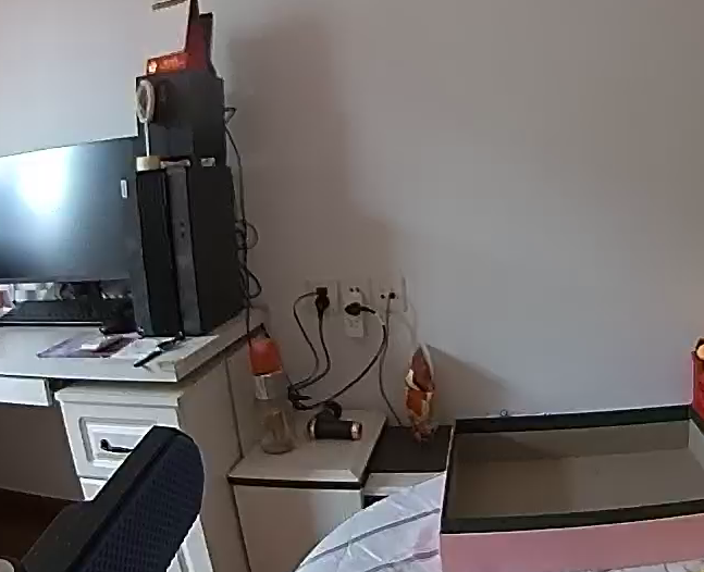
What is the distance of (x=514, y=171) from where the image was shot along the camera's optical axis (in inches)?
62.64

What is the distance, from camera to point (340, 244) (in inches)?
67.00

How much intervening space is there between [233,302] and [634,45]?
118.8 cm

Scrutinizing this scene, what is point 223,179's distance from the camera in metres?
1.60

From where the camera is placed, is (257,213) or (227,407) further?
(257,213)

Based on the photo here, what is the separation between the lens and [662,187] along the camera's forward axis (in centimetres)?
152.1

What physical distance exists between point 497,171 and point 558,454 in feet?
3.28

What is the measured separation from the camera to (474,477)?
0.71 m

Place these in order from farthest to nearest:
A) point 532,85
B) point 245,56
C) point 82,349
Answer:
point 245,56
point 532,85
point 82,349

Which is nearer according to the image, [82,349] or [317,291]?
[82,349]

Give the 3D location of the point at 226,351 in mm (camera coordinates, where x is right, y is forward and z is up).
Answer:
(-289, 1519, -151)

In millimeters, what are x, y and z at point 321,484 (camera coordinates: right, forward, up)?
(-74, 1392, -422)

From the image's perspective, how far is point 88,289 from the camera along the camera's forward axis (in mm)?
1776

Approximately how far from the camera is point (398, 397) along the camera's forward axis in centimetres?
171.7

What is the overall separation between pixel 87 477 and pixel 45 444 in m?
0.85

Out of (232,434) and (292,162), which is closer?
(232,434)

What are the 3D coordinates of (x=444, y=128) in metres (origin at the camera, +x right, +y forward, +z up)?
(0.223, 1.611, 0.387)

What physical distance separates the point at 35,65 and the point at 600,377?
1.87m

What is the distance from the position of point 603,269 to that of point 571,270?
8.0cm

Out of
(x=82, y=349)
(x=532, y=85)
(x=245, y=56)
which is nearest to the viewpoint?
(x=82, y=349)

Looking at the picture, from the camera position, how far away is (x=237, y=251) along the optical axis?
167.1 cm

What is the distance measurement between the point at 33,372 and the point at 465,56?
4.098 ft

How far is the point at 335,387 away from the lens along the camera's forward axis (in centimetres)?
174.3
